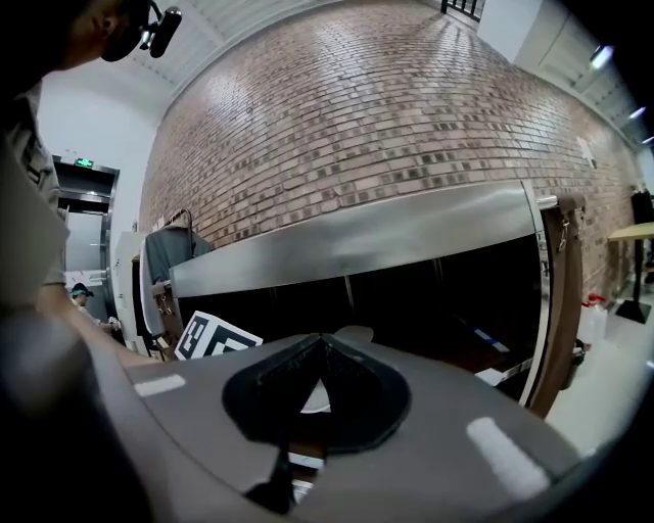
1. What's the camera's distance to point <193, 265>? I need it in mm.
approx. 267 mm
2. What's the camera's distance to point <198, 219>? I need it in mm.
approx. 1012 mm
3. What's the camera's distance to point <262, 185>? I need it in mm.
approx. 826 mm
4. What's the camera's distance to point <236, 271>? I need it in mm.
approx. 233 mm
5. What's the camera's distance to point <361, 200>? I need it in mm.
approx. 674 mm
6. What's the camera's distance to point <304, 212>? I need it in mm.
approx. 753 mm
